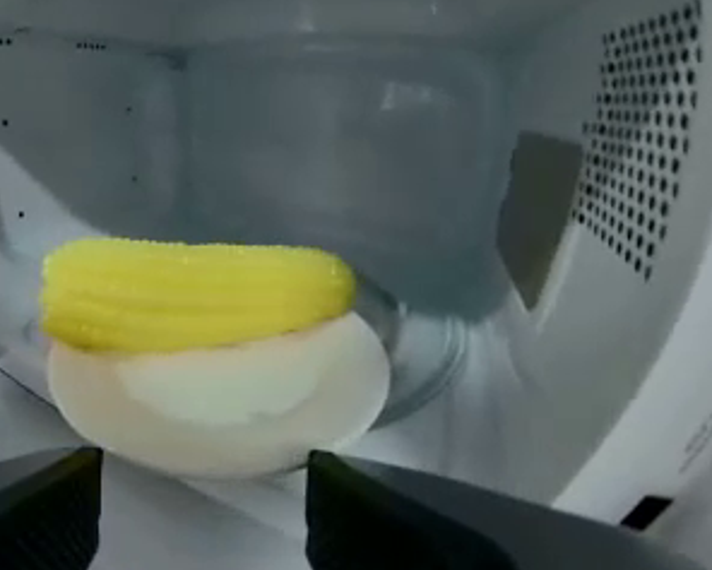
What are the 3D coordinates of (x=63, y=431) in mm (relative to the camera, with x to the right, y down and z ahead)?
(-152, 85, 145)

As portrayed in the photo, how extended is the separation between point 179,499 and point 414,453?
11.2 centimetres

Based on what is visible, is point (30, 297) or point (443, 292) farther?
point (443, 292)

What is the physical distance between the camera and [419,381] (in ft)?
0.67

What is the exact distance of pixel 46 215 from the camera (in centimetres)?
17.7

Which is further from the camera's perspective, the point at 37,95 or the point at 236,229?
the point at 236,229

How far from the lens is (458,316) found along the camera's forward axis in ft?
0.86

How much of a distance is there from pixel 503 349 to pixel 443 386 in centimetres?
4.1

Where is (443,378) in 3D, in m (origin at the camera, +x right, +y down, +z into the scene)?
(0.050, 0.051, 0.210)

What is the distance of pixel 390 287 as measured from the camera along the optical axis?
0.28m

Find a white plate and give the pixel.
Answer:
(220,393)

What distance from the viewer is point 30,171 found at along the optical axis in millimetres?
157

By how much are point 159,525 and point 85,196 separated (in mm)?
229

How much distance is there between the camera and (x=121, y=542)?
0.382 feet

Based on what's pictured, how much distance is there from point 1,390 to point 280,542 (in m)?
0.19

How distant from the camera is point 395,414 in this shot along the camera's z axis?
0.587 feet

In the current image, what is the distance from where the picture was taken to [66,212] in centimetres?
19.5

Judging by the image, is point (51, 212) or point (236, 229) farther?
point (236, 229)
